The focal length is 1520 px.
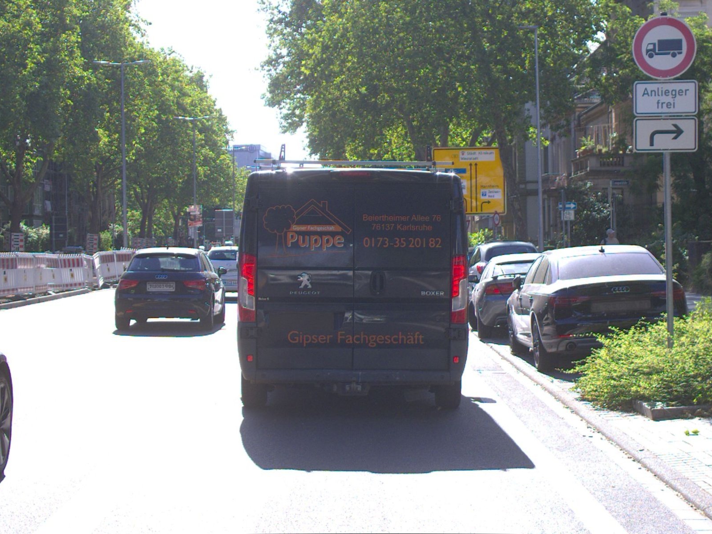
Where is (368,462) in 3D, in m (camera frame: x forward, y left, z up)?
(10.66, -0.08, -1.36)

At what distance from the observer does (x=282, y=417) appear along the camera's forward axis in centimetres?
1350

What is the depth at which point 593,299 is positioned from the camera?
17.2 meters

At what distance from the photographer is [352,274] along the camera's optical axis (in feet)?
42.1

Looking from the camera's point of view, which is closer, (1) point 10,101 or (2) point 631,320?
(2) point 631,320

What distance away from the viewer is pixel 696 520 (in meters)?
8.37

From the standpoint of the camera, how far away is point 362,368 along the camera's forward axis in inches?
506

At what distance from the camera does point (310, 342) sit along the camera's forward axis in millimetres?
12816

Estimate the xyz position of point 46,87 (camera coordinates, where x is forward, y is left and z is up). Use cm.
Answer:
(6859, 1390, 801)

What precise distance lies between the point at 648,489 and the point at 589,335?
766cm

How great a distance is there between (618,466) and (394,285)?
294 cm

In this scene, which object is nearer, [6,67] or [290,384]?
[290,384]

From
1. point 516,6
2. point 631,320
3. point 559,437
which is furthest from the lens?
point 516,6

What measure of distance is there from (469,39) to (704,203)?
9.55 m

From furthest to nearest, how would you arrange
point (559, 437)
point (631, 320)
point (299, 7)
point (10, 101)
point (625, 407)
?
point (299, 7), point (10, 101), point (631, 320), point (625, 407), point (559, 437)

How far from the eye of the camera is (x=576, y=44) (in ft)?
168

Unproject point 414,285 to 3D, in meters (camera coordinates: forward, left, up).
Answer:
(12.80, -0.50, -0.15)

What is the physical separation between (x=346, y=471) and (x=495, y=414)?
3660 mm

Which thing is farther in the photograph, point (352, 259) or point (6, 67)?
point (6, 67)

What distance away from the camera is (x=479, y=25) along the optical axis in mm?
49276

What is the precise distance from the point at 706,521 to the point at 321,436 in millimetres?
4375

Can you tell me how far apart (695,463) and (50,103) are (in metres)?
66.5

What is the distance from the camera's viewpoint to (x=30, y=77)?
68.3 meters
